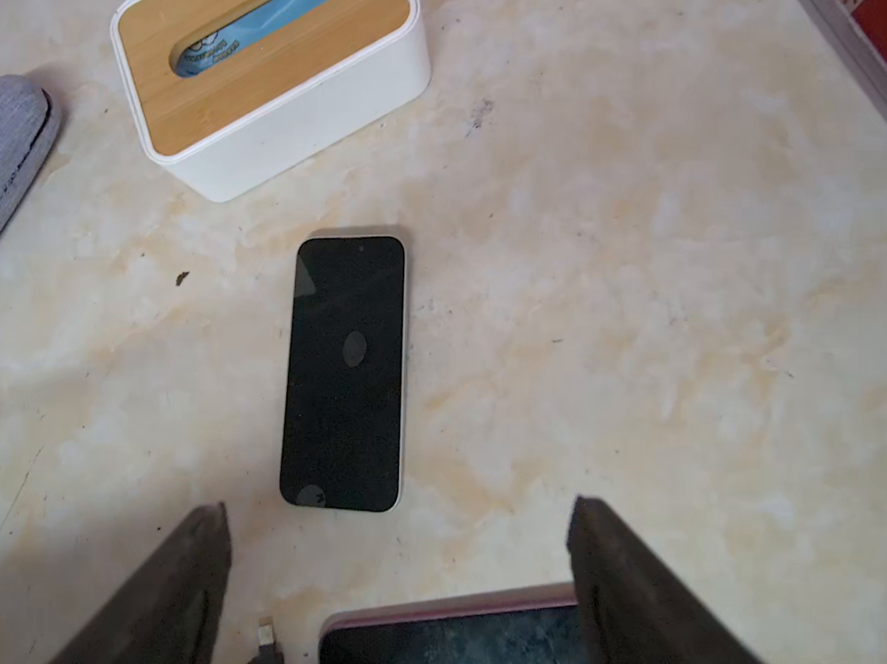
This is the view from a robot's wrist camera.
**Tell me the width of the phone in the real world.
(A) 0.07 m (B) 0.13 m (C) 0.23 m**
A

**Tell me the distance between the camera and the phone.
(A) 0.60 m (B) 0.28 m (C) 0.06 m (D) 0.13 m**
B

